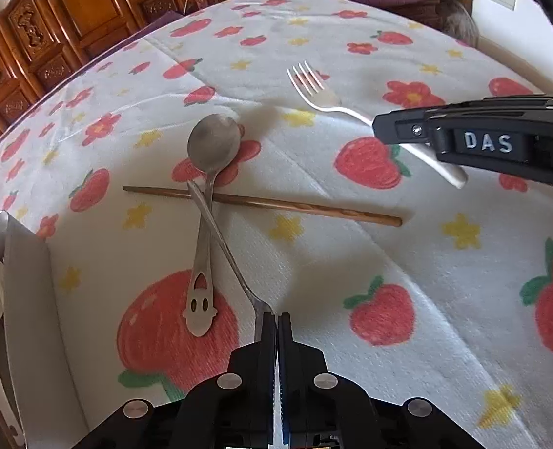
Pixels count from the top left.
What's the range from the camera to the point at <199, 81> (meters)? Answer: 0.30 m.
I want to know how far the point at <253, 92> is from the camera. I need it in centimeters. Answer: 27 cm.
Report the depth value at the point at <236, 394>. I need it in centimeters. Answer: 7 cm.
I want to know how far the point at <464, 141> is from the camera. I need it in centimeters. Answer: 9 cm.
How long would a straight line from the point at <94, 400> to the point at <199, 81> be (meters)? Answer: 0.32 m.
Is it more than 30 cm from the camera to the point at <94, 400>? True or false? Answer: False.
